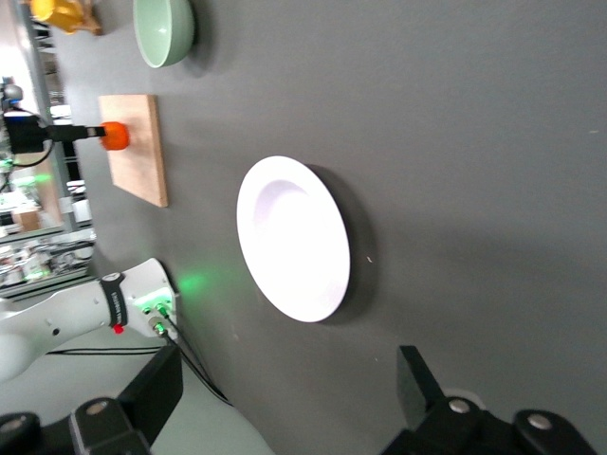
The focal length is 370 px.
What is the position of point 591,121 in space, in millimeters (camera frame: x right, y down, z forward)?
(198, -74, 252)

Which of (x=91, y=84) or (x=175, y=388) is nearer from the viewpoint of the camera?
(x=175, y=388)

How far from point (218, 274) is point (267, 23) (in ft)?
1.47

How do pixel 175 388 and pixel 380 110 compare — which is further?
pixel 380 110

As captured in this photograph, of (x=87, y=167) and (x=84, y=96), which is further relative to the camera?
(x=87, y=167)

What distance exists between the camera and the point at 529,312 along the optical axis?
309 mm

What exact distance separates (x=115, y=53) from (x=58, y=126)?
222mm

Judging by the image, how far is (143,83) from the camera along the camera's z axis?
0.77 metres

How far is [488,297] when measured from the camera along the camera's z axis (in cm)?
33.2

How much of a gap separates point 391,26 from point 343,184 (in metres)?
0.17

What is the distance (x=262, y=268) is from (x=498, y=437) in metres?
0.46

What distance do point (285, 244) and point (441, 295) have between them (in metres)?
0.23

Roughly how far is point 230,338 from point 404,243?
484 mm

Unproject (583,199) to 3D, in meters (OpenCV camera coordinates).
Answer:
(0.202, -0.021, 0.264)

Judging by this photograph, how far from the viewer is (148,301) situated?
880 mm

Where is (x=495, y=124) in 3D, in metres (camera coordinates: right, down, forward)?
(0.154, -0.085, 0.296)

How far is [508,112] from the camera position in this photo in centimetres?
28.7

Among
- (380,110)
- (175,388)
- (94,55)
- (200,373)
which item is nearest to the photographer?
(175,388)

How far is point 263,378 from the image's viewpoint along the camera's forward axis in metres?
0.68

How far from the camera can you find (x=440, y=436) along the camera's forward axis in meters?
0.09

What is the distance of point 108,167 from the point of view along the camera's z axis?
42.62 inches

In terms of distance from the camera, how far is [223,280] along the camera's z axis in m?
0.71

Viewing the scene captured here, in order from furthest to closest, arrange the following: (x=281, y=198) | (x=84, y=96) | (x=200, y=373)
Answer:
(x=84, y=96), (x=200, y=373), (x=281, y=198)
